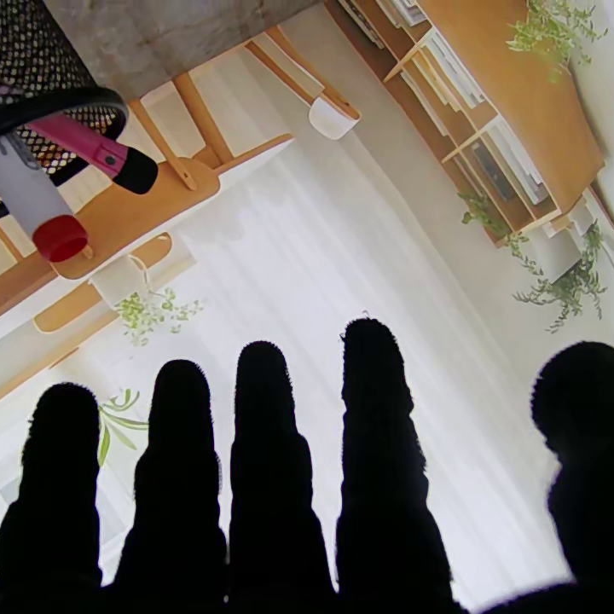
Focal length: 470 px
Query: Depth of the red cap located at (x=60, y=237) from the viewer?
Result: It's roughly 12.8 centimeters from the lens.
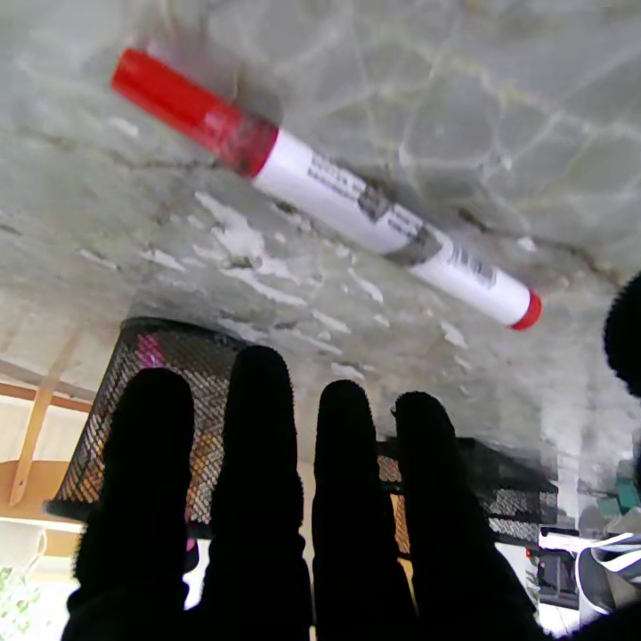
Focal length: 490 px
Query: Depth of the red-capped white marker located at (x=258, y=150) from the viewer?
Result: It's roughly 10.6 centimeters from the lens.
